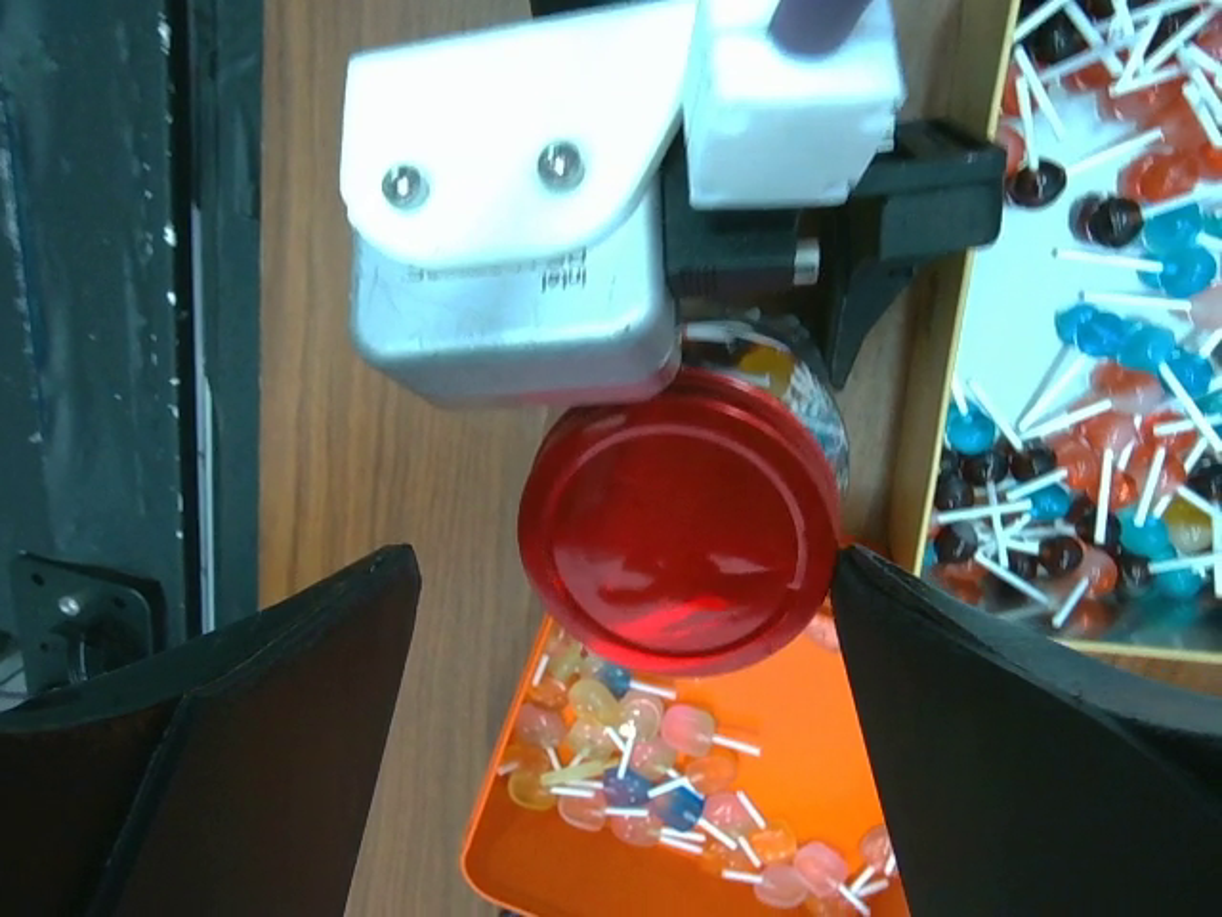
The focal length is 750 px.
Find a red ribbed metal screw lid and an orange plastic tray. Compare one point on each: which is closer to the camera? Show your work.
Red ribbed metal screw lid: pixel (684, 520), depth: about 13.7 cm
Orange plastic tray: pixel (556, 872), depth: about 32.2 cm
Comparison: 13.7 < 32.2
Closer to the camera: red ribbed metal screw lid
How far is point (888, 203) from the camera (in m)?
0.135
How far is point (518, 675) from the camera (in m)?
0.331
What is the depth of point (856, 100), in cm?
6.8
